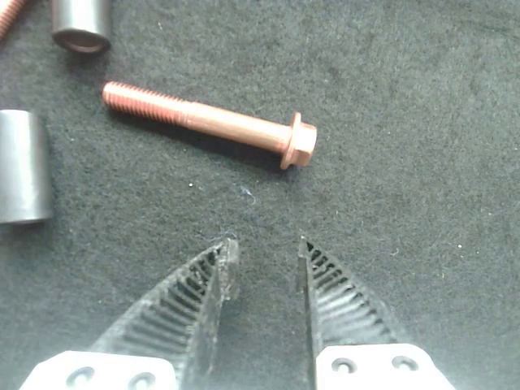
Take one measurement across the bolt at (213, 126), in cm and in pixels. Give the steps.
Real size ~ 7.2 cm
Edges: (126, 112), (314, 144)
Size in pixels = sqrt((314 - 126)**2 + (144 - 112)**2) = 191 px
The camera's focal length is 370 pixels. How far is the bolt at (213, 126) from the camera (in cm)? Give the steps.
Depth = focal length * real size / size in pixels = 370 * 7.2 / 191 = 13.9 cm
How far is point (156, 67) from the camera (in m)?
0.145
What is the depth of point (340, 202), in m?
0.153
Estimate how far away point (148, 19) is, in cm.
14.6
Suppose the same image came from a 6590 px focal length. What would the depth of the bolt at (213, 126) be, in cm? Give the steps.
Depth = focal length * real size / size in pixels = 6590 * 7.2 / 191 = 248.4 cm
